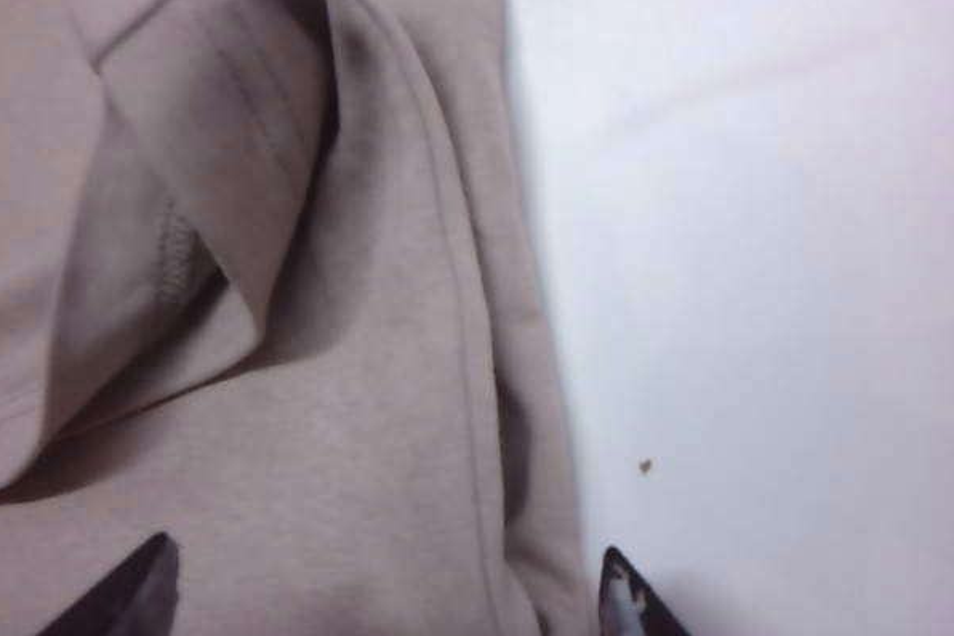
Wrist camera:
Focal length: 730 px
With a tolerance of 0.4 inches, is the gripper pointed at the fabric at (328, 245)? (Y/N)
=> N.
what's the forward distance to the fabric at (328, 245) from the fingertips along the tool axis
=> Approx. 63 millimetres.
